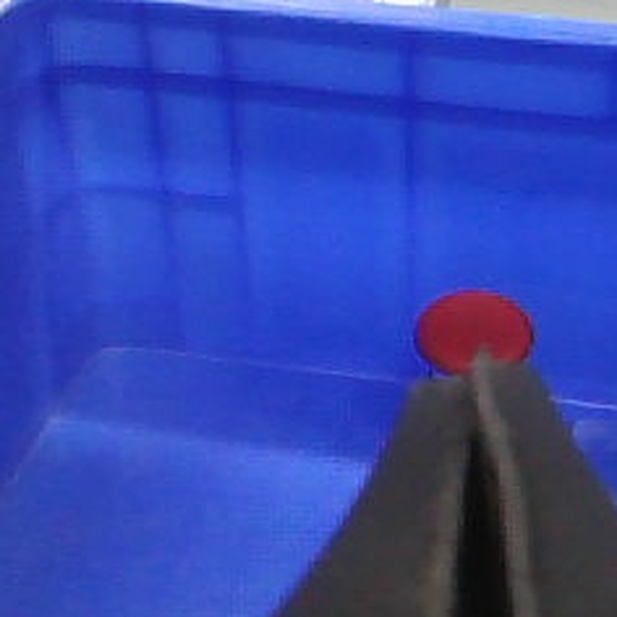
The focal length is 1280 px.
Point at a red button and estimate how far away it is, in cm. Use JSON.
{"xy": [466, 325], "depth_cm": 40.9}
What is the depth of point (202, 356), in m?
0.503
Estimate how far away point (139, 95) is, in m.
0.445
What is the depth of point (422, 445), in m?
0.098
